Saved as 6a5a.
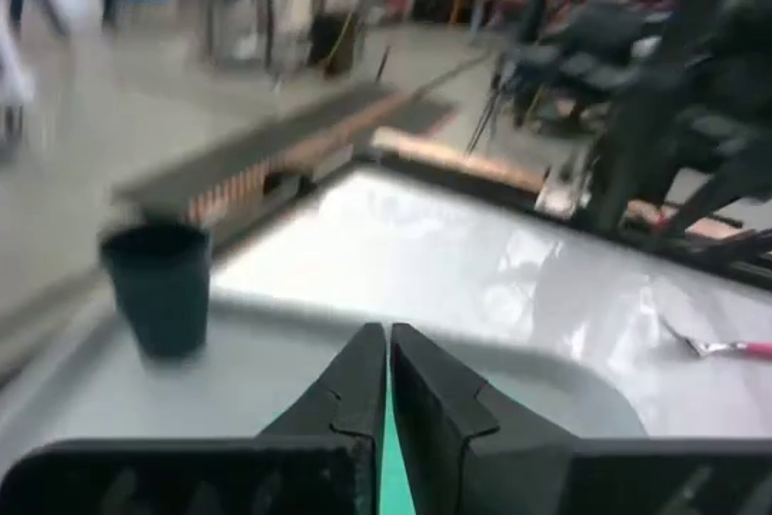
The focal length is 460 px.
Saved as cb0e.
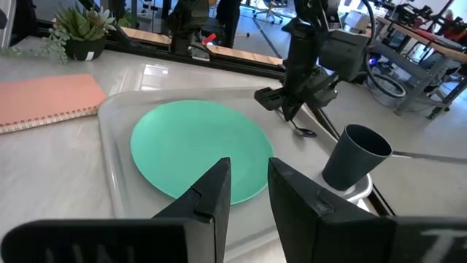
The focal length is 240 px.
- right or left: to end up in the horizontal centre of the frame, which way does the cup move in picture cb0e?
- left
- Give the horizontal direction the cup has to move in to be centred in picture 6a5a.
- right
